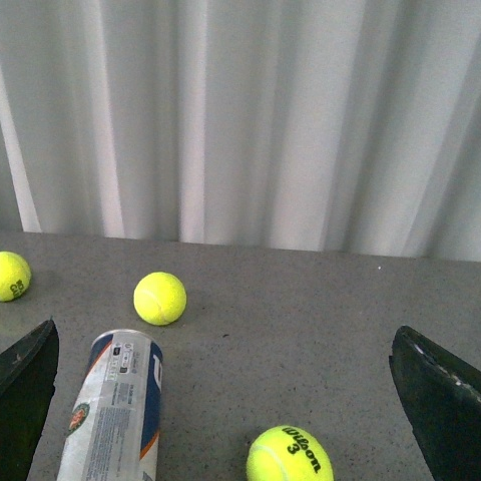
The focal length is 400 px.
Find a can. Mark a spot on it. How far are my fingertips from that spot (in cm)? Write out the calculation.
Where the fingertips would meet: at (217, 335), depth: about 10.0 cm
Can: at (112, 435), depth: about 31.3 cm
Ahead = object depth - fingertip depth = 31.3 - 10.0 = 21.3 cm
Right of the fingertips: about -6.5 cm
Down from the fingertips: about 12.7 cm
Distance = sqrt(ahead^2 + right^2 + down^2) = sqrt(21.3^2 + (-6.5)^2 + 12.7^2) = 25.6 cm
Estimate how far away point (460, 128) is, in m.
0.580
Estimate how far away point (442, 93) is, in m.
0.546
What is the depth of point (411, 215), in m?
0.646
